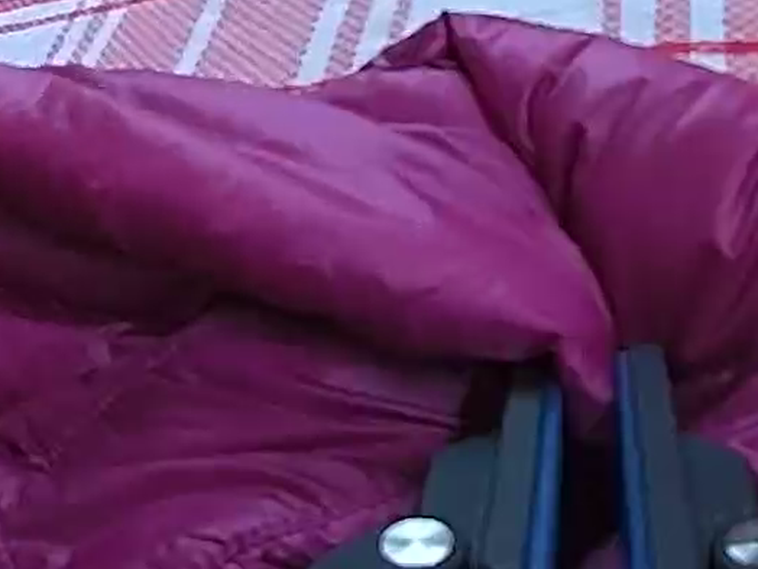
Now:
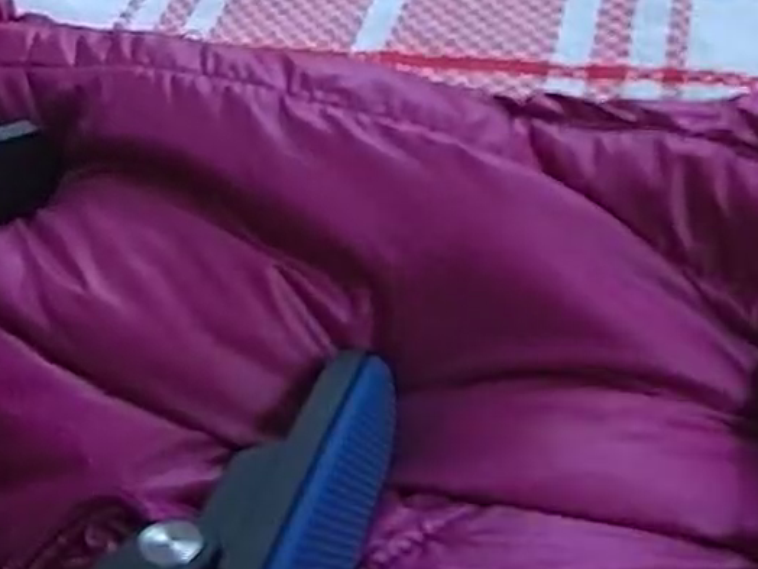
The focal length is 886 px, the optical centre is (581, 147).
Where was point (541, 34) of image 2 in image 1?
[290, 63]
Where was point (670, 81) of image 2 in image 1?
hidden
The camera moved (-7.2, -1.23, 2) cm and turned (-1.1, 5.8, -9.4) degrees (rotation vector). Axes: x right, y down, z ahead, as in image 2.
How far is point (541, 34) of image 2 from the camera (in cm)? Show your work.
Match in image 1: (290, 63)
Lens distortion: too large to triangulate
Depth ≈ 15.9 cm
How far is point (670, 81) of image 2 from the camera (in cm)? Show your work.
Match in image 1: hidden, so can't triangulate
Depth ≈ 15.1 cm
